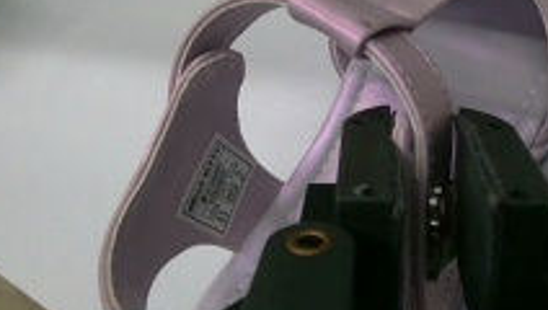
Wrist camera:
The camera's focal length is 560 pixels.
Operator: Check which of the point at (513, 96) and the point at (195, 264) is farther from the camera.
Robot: point at (195, 264)
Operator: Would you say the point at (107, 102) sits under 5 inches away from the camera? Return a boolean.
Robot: False
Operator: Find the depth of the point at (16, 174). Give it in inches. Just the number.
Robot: 11.1
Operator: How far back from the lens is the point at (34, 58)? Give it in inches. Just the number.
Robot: 13.5
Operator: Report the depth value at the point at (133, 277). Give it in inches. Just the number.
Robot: 4.8
